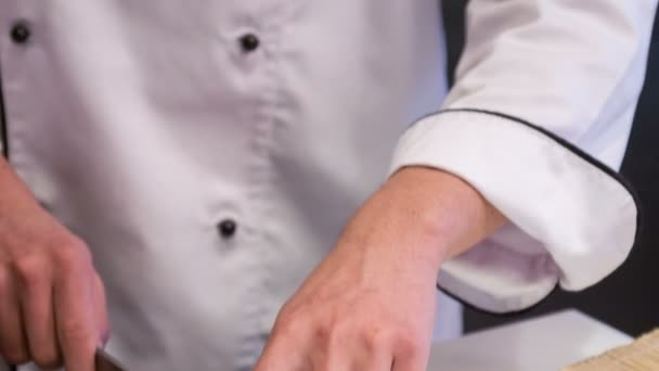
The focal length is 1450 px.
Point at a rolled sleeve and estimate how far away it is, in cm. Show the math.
Position in the image: (535, 207)
Edge pixels: (425, 118), (603, 277)
Span in the image = √((603 - 425)² + (277 - 118)²) = 239 px
Physical span ≈ 15.0 cm
Depth = focal length · physical span / span in the image = 1450 · 15.0 / 239 = 91.0 cm
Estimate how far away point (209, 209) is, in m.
1.007
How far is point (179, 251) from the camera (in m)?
1.001
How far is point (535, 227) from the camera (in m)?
0.899
